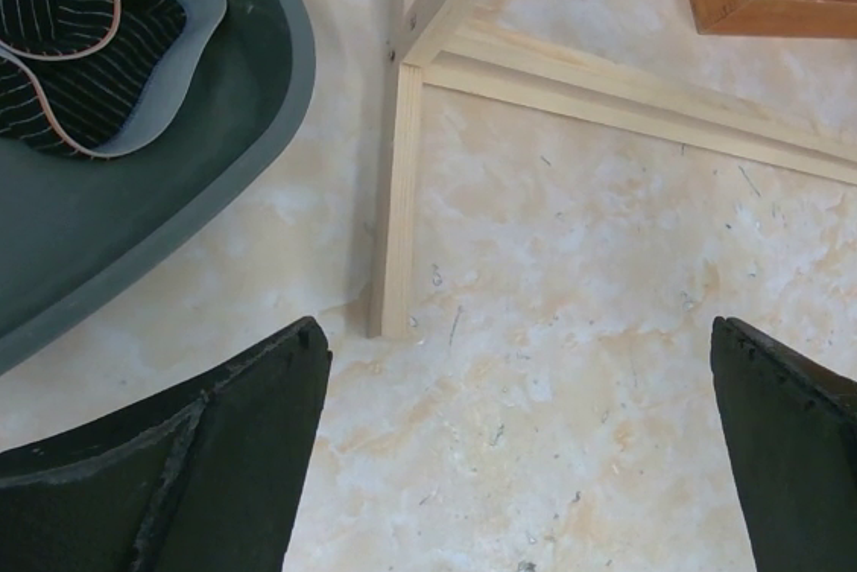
Do the gripper's fingertips sit more than 12 cm away from the striped underwear at (17, 54), measured in a straight line? Reply YES or NO.
Answer:
YES.
To be placed on the grey tray at (12, 235), does the striped underwear at (17, 54) have to go down or up in the frame?
Answer:
Down.
Which lateral direction should the grey tray at (12, 235) be displaced in so that it is horizontally centred in the frame, the camera remaining stationary?
Answer:
Right.
Moving 4 cm along the pointing direction, do the gripper's fingertips undershoot the grey tray at (12, 235)? Reply YES or NO.
Answer:
YES.
